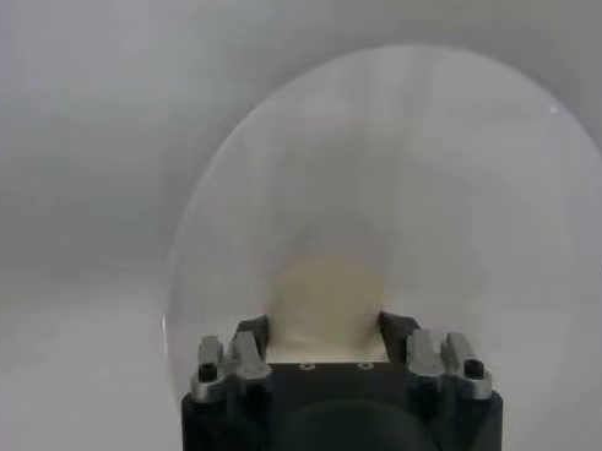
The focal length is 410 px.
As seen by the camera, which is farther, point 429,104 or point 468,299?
point 468,299

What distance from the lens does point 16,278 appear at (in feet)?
0.720

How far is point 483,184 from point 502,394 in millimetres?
149

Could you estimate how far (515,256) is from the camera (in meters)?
0.276

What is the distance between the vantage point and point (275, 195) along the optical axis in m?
0.233

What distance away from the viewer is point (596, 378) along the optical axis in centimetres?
28.8

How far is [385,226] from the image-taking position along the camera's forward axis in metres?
0.256

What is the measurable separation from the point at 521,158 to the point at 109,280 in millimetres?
267

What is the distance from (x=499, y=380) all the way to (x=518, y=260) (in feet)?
0.282

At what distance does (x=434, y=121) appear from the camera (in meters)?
0.250

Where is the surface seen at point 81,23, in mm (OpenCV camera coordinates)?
(-119, -109, 221)

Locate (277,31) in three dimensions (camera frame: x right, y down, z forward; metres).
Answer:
(-0.014, -0.115, 0.242)

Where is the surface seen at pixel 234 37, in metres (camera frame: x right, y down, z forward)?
(-0.038, -0.110, 0.237)

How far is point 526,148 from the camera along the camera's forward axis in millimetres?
262

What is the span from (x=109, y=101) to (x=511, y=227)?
265 millimetres

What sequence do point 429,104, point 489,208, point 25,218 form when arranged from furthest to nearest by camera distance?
point 489,208
point 429,104
point 25,218

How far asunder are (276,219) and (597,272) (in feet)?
0.761

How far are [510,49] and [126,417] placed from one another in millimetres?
340

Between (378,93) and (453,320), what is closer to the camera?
(378,93)

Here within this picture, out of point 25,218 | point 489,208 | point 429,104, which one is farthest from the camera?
point 489,208

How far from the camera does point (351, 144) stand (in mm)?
242

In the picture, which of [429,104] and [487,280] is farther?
[487,280]

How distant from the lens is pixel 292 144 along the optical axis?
230 millimetres
